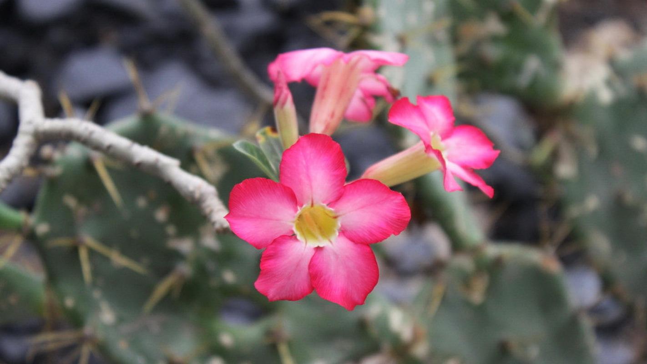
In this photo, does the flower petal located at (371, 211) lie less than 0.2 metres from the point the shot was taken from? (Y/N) N
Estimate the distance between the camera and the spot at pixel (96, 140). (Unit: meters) 0.350
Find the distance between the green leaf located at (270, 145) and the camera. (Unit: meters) 0.332
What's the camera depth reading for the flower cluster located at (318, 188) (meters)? 0.292
